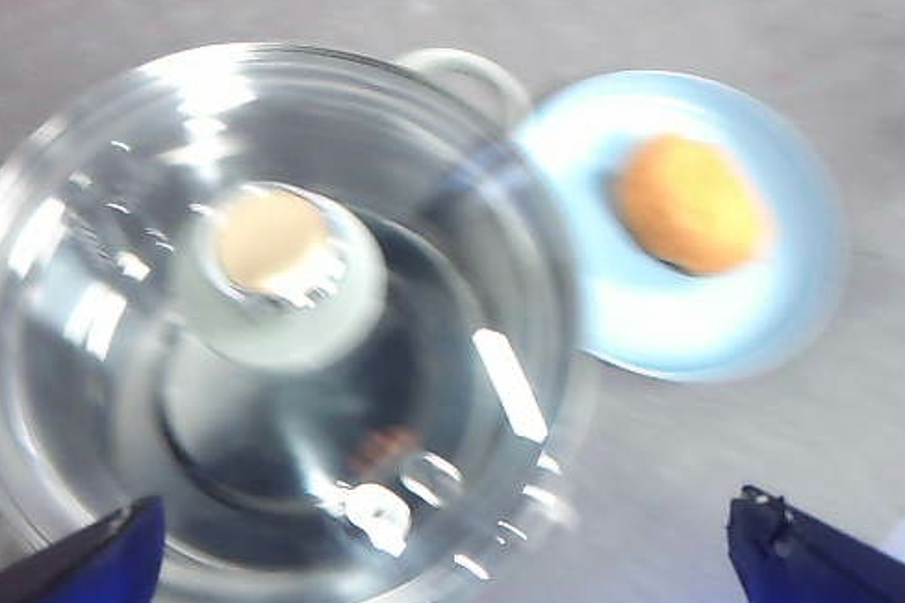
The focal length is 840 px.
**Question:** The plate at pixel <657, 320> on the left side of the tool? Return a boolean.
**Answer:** false

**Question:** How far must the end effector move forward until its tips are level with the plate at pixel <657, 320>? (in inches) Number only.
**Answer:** 13.7

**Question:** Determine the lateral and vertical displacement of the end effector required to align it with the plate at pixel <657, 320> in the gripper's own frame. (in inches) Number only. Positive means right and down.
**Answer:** [4.7, 3.3]

